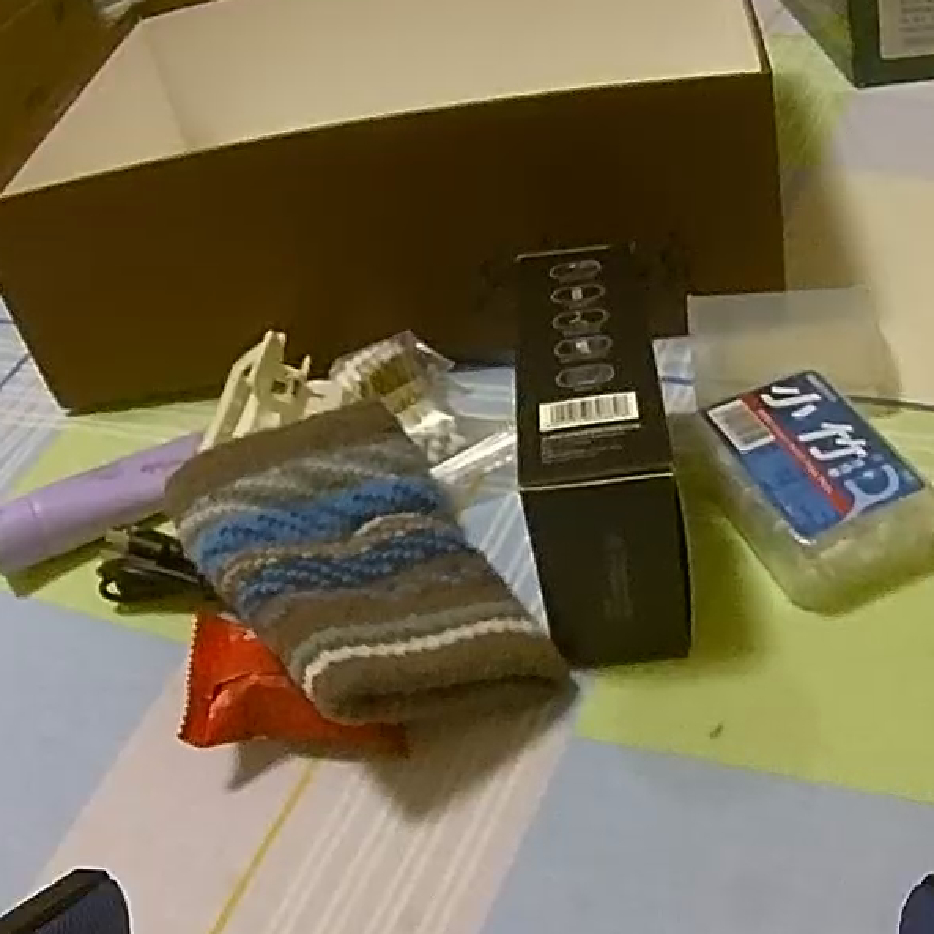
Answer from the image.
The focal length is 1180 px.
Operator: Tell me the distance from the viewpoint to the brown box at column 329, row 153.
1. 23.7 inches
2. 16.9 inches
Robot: 2. 16.9 inches
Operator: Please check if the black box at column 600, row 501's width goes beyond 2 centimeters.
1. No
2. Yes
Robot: 2. Yes
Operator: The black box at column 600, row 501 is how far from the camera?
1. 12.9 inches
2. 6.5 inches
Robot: 1. 12.9 inches
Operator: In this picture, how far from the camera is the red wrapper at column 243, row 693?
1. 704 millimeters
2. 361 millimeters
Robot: 2. 361 millimeters
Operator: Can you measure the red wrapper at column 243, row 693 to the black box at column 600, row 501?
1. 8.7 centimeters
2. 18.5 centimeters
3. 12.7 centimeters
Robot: 3. 12.7 centimeters
